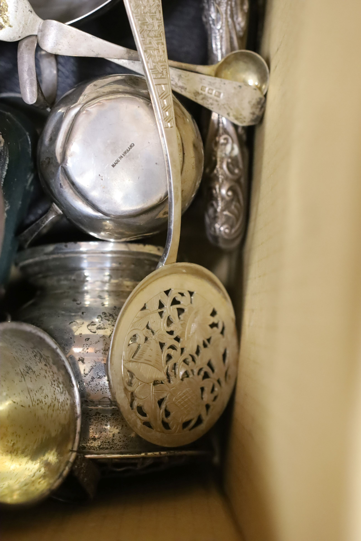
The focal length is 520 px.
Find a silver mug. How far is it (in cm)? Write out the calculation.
Position in the image: (88, 335)
Opposite edges: (69, 243), (133, 470)
Span in pixels = √((133 − 69)² + (470 − 243)²) = 236 px
Actual span ≈ 10.1 cm
Depth = focal length × actual span ÷ span in pixels = 520 × 10.1 ÷ 236 = 22.3 cm
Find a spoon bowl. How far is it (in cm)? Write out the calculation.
Position in the image: (244, 69)
Opposite edges: (218, 62), (269, 77)
Span in pixels = √((269 − 218)² + (77 − 62)²) = 53 px
Actual span ≈ 2.3 cm
Depth = focal length × actual span ÷ span in pixels = 520 × 2.3 ÷ 53 = 22.6 cm
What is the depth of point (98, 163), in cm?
20.1
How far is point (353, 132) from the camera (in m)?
0.15
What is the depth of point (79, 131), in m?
0.20
